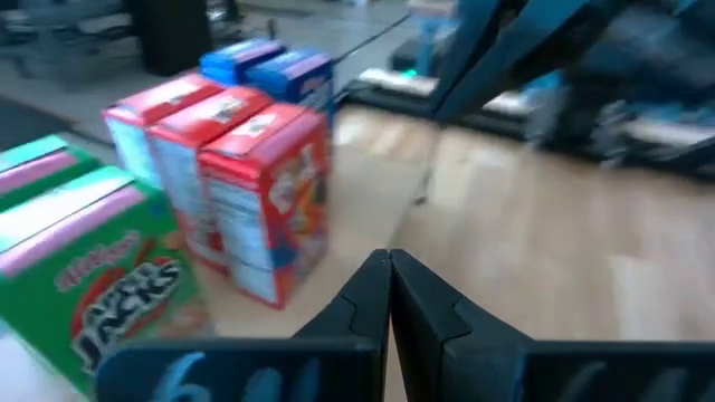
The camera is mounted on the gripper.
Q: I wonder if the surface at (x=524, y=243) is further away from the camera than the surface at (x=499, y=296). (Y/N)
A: Y
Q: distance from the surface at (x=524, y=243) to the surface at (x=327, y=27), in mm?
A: 4541
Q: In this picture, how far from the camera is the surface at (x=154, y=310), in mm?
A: 191
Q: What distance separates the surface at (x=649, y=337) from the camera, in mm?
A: 303
